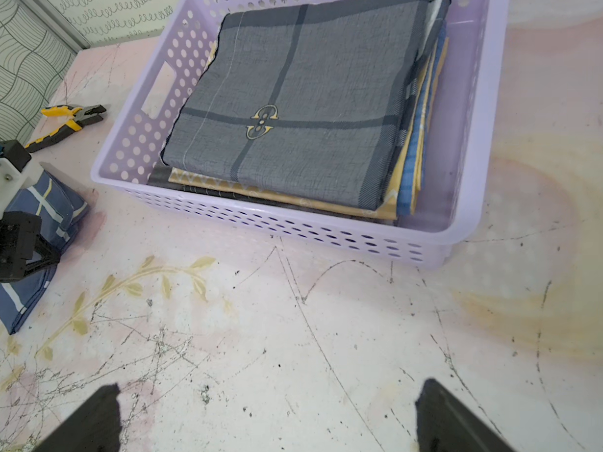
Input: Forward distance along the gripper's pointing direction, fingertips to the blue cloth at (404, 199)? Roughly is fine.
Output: Still 6 inches.
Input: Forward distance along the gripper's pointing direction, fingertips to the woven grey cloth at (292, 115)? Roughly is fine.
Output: Still 9 inches.
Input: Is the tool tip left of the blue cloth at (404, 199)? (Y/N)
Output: Y
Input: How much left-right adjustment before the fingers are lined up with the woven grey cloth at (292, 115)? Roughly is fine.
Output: Estimate: 1 inch to the right.
